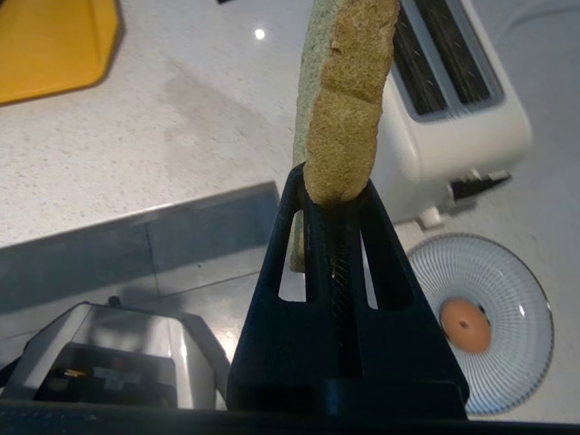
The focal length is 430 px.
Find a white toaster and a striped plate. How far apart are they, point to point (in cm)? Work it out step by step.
White toaster: at (450, 109), depth ≈ 36.6 cm
Striped plate: at (516, 276), depth ≈ 47.2 cm
Gap across the image ≈ 19.8 cm
Depth gap = 47.2 − 36.6 = 10.6 cm
Distance = √(gap across the image² + depth gap²) = √(19.8² + 10.6²) = 22.5 cm
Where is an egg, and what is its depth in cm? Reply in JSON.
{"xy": [464, 325], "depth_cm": 42.7}
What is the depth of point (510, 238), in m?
0.508
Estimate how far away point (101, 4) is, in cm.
53.0
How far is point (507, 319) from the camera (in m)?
0.467
